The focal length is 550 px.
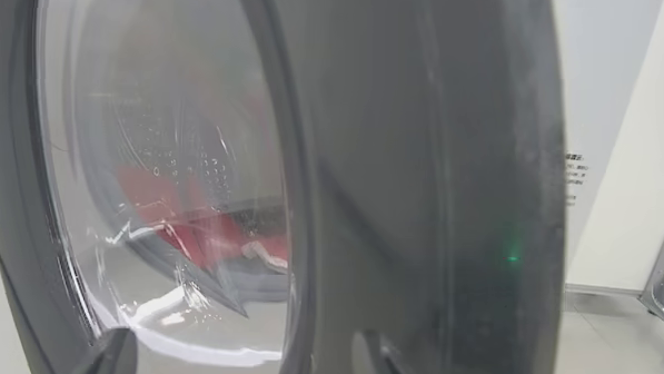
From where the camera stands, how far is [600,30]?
45.2 centimetres

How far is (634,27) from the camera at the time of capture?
45.2 centimetres

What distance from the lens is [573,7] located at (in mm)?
442

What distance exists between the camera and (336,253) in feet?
0.401

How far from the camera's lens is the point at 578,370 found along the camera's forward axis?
1.010m

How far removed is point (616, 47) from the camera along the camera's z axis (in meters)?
0.457

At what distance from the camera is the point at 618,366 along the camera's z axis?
103.7 cm

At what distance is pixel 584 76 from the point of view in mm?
460

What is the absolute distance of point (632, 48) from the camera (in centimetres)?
45.7
